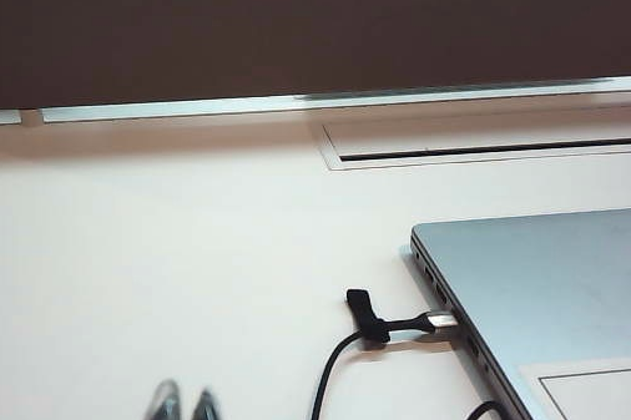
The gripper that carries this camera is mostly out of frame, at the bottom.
Operator: Robot, how far forward along the gripper's axis is the laptop near (535, 288) from your fingertips? Answer in inches.
Robot: 7.7 in
Operator: Looking at this frame, should the TCP go left to align with the laptop near (535, 288)? Answer yes or no.
Robot: no
